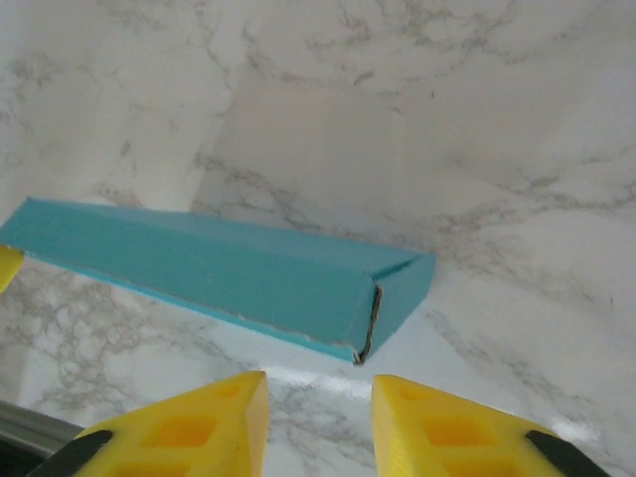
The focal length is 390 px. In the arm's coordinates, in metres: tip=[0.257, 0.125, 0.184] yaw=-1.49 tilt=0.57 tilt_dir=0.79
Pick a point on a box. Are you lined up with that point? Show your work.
Box: pixel (330, 295)
Spot straight below the gripper: (419, 301)
Error right in the image ≈ -0.012 m
Error up in the image ≈ 0.017 m
Image right, in the arm's axes = (cos(yaw), sin(yaw)) = (cos(-1.49), sin(-1.49)) = (0.081, -0.997)
Image up, in the arm's axes = (-sin(yaw), cos(yaw)) = (0.997, 0.081)
Move = error right × image right + error up × image up = -0.012 × (0.081, -0.997) + 0.017 × (0.997, 0.081) = (0.016, 0.013) m
Goal = tip + move = (0.257, 0.125) + (0.016, 0.013) = (0.273, 0.138) m
Distance to move = √(0.016² + 0.013²) = 0.021 m
Lined up (within 0.02 m)? 0.021 ≥ 0.02, so no
